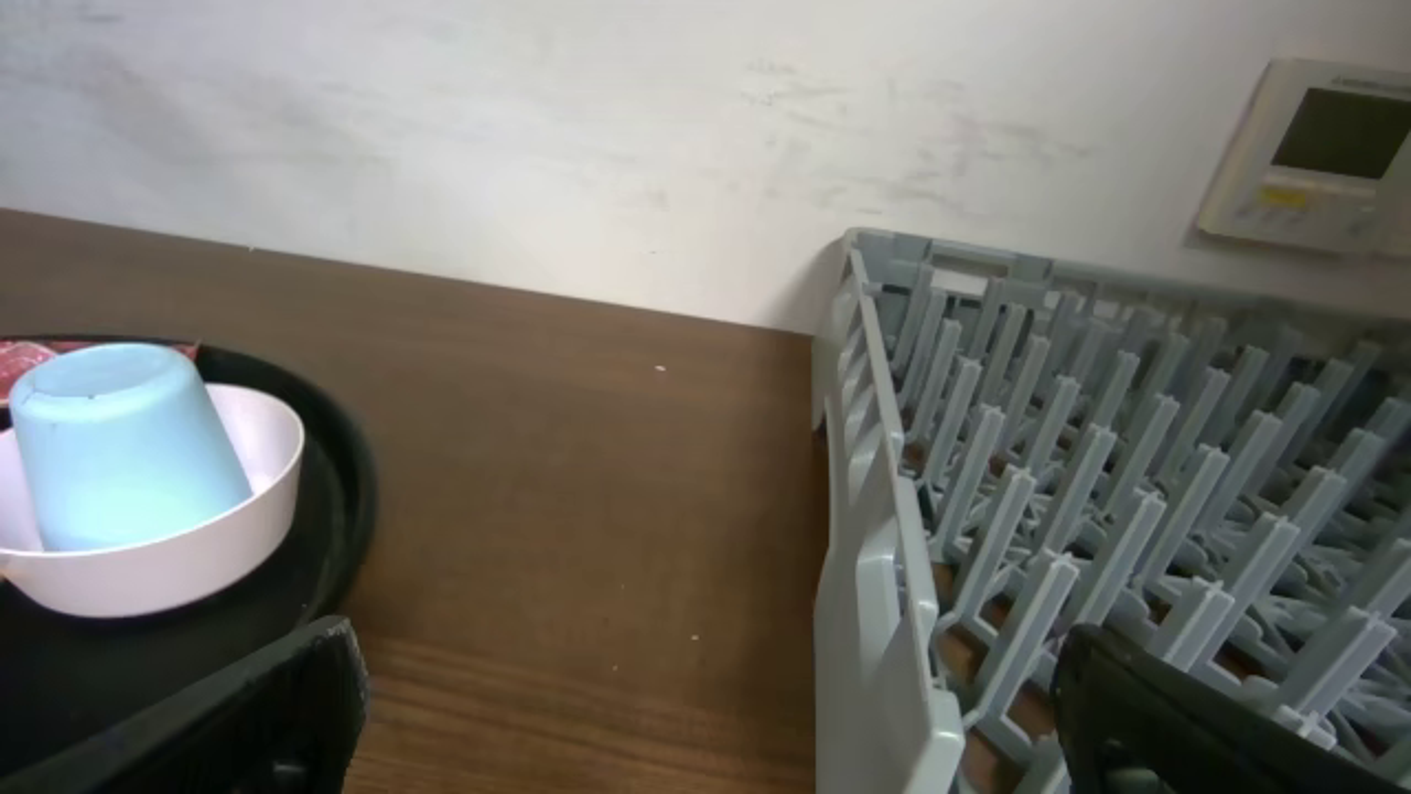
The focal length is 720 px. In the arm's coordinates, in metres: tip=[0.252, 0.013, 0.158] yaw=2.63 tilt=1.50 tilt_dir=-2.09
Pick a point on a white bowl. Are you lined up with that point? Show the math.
White bowl: at (144, 576)
Going straight down, the gripper lands: below the picture
Offset right in the picture ≈ -0.192 m
Offset up in the picture ≈ 0.129 m
Picture right, in the arm's axes = (cos(yaw), sin(yaw)) = (cos(2.63), sin(2.63)) = (-0.872, 0.490)
Picture up, in the arm's axes = (-sin(yaw), cos(yaw)) = (-0.490, -0.872)
Move = offset right × picture right + offset up × picture up = -0.192 × (-0.872, 0.490) + 0.129 × (-0.490, -0.872) = (0.104, -0.207) m
Goal = tip + move = (0.252, 0.013) + (0.104, -0.207) = (0.356, -0.194) m
Length of the move = √(0.104² + (-0.207)²) = 0.232 m
Lined up (within 0.02 m)? 0.232 ≥ 0.02, so no
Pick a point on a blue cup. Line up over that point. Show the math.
Blue cup: at (135, 475)
Going straight down, the gripper lands: below the picture
Offset right in the picture ≈ -0.197 m
Offset up in the picture ≈ 0.144 m
Picture right, in the arm's axes = (cos(yaw), sin(yaw)) = (cos(2.63), sin(2.63)) = (-0.872, 0.490)
Picture up, in the arm's axes = (-sin(yaw), cos(yaw)) = (-0.490, -0.872)
Move = offset right × picture right + offset up × picture up = -0.197 × (-0.872, 0.490) + 0.144 × (-0.490, -0.872) = (0.101, -0.222) m
Goal = tip + move = (0.252, 0.013) + (0.101, -0.222) = (0.353, -0.209) m
Length of the move = √(0.101² + (-0.222)²) = 0.244 m
Lined up before the move (within 0.02 m)? 0.244 ≥ 0.02, so no
